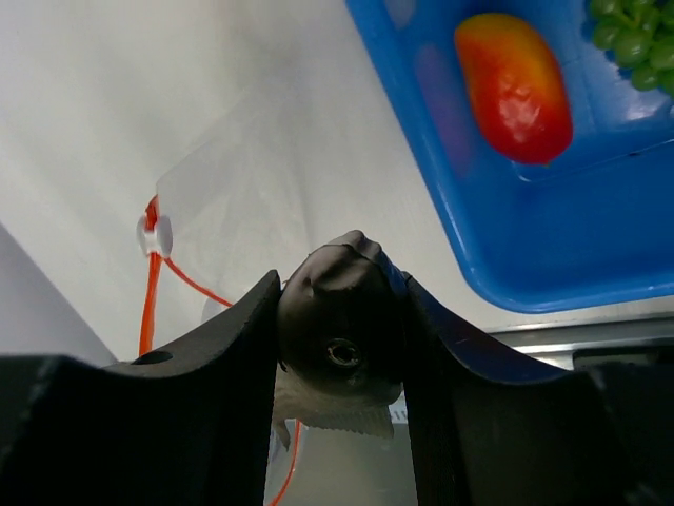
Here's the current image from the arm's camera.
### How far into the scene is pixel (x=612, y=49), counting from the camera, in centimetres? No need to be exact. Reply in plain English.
The camera sees pixel (x=612, y=49) at a depth of 29 centimetres.

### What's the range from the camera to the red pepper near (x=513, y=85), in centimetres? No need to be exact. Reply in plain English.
Along the camera's viewing axis, the red pepper near (x=513, y=85) is 29 centimetres out.

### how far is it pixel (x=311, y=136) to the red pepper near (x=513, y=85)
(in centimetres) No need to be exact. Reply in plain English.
Measured point to point, pixel (x=311, y=136) and the red pepper near (x=513, y=85) are 19 centimetres apart.

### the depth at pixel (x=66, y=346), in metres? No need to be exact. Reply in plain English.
The range from the camera to pixel (x=66, y=346) is 0.77 metres.

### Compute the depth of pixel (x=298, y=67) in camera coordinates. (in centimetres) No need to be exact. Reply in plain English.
The z-distance from the camera to pixel (x=298, y=67) is 38 centimetres.

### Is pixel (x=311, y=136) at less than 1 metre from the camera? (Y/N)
Y

